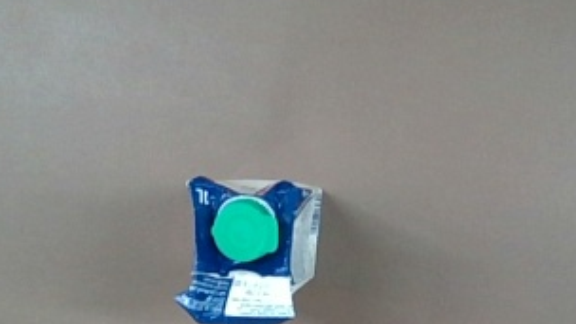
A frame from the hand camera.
- How wide is the green cap, for grasping purposes?
Options: 0.053 m | 0.086 m | 0.033 m | 0.020 m
- 0.033 m
